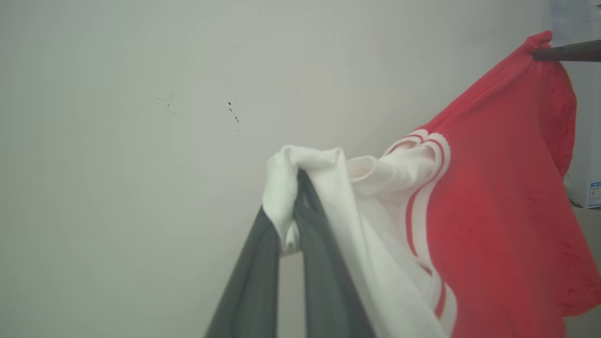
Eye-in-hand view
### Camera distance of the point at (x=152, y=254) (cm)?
About 32 cm.

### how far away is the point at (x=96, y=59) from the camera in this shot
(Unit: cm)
About 30 cm.

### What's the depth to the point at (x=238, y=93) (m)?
About 0.35 m.

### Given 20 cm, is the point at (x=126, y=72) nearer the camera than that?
No.

